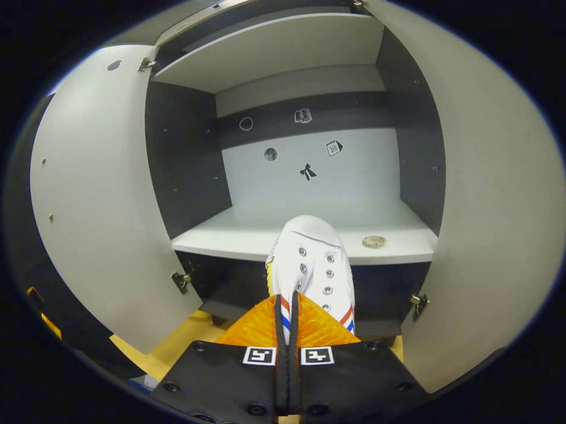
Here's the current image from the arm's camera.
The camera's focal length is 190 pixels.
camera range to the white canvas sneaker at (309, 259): 15.4cm
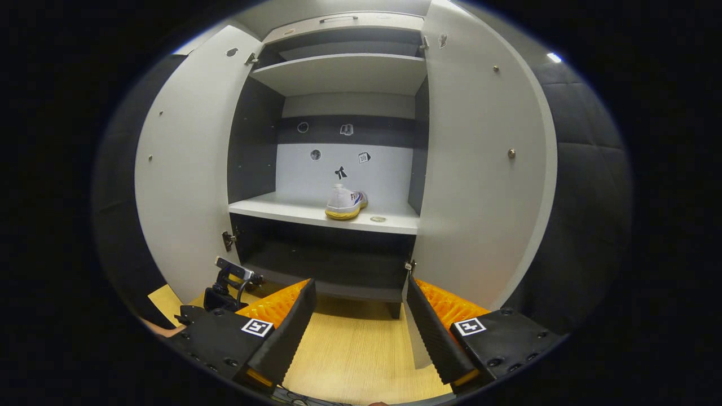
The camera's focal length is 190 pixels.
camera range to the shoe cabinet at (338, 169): 58.0cm
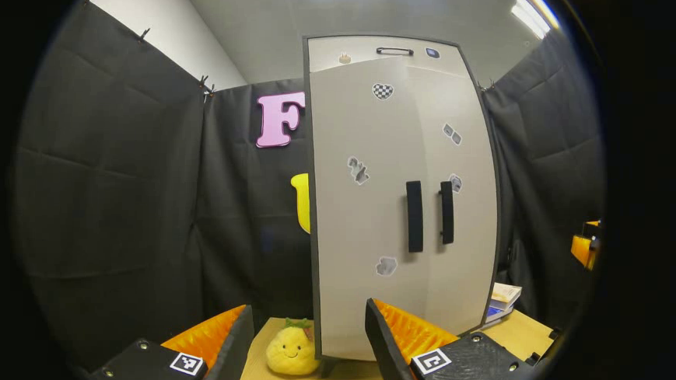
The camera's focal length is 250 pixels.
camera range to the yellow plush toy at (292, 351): 56.7cm
